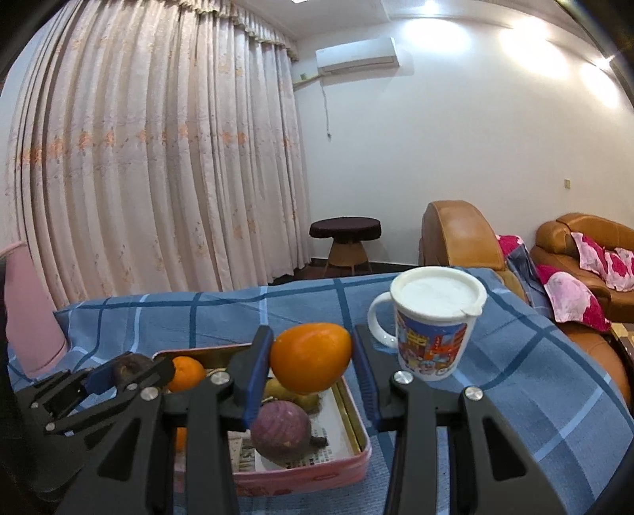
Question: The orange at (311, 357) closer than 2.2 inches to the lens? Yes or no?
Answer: No

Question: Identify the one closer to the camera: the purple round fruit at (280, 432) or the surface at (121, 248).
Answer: purple round fruit at (280, 432)

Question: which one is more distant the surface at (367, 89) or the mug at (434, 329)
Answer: surface at (367, 89)

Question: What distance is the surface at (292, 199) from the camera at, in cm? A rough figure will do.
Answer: 227

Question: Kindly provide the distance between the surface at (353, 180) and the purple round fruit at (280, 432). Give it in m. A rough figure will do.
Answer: 2.46

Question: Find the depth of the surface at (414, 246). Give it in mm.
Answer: 2301

